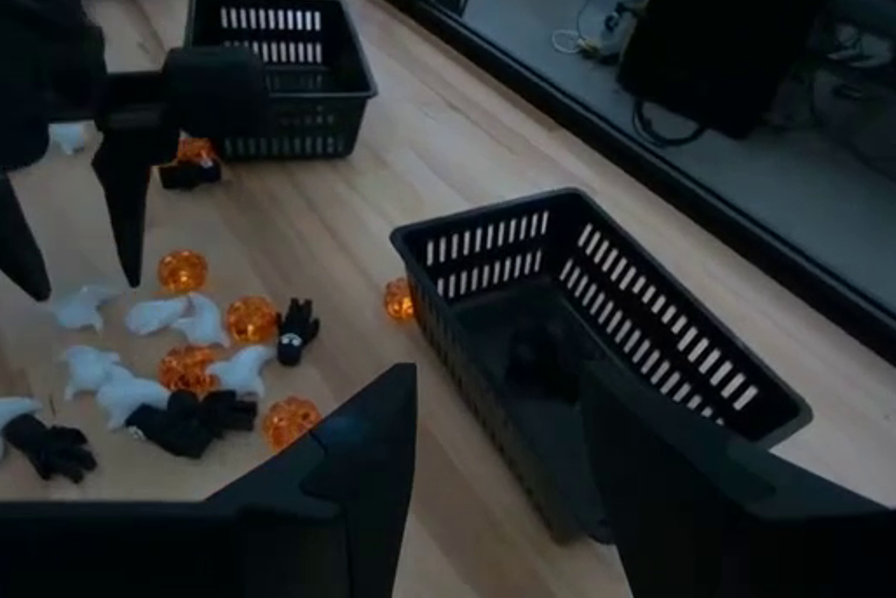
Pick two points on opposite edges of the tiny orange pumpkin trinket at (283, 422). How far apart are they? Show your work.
Actual size ~ 2.4 cm
Opposite edges: (263, 437), (312, 402)
Size in the image = sqrt((312 - 263)**2 + (437 - 402)**2) = 60 px
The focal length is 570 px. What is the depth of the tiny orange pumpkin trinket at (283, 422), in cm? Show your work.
Distance from the camera = focal length * actual size / size in the image = 570 * 2.4 / 60 = 22.8 cm
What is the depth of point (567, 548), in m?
0.22
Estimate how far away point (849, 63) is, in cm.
246.0
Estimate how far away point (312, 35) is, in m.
0.44
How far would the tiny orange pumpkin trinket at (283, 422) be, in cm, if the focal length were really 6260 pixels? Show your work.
Distance from the camera = focal length * actual size / size in the image = 6260 * 2.4 / 60 = 250.4 cm
